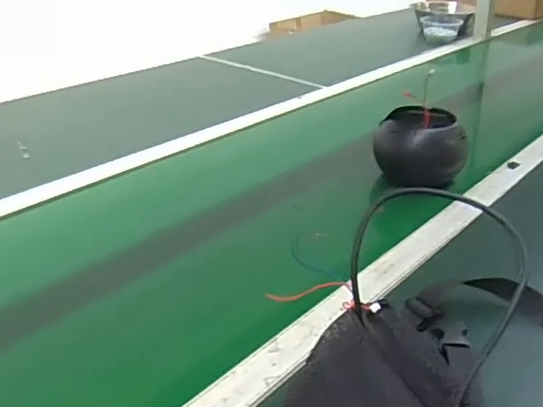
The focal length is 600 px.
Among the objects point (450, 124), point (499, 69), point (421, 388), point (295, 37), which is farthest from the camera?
point (295, 37)

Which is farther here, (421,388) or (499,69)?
(499,69)

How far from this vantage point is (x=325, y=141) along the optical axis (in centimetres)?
90.8

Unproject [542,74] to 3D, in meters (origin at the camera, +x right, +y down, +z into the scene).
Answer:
(0.764, -0.363, 1.585)

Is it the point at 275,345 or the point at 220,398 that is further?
the point at 275,345

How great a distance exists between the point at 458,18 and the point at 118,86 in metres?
0.918

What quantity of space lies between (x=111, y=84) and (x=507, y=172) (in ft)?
2.573

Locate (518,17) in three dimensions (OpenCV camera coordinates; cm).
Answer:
(75.3, -56.7, 171.1)

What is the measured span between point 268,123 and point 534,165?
436 mm

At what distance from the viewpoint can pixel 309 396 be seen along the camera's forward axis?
1.459 ft

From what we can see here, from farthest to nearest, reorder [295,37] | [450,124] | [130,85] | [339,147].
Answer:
1. [295,37]
2. [130,85]
3. [339,147]
4. [450,124]

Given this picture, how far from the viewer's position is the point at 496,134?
5.369 ft

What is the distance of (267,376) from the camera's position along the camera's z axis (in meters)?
0.513

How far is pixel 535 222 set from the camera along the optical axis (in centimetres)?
94.1

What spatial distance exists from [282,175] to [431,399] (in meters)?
0.500

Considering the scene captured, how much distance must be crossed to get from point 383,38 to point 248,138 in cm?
96.8

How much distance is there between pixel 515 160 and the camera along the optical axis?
2.835 feet

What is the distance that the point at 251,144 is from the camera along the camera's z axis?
0.920 meters

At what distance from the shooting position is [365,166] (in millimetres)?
847

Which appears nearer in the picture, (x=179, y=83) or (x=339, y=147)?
(x=339, y=147)

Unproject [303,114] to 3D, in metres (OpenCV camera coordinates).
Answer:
(0.058, -0.157, 1.042)

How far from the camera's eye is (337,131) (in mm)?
940

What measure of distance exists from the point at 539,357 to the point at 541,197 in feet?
1.490
